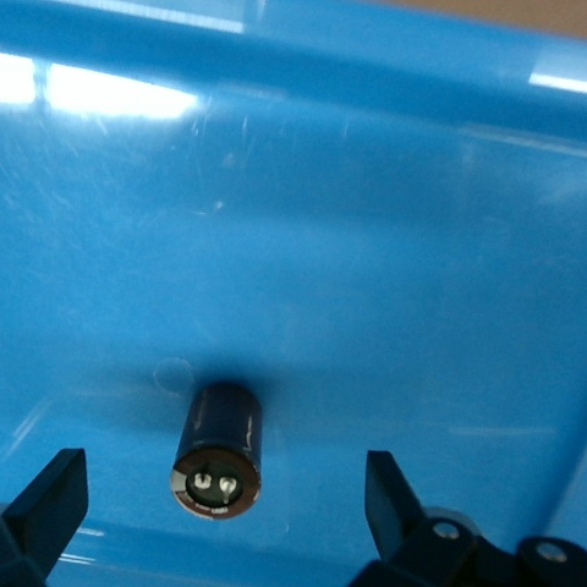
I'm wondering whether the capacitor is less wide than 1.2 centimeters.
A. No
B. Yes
A
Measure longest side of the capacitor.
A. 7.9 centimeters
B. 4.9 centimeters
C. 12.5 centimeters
B
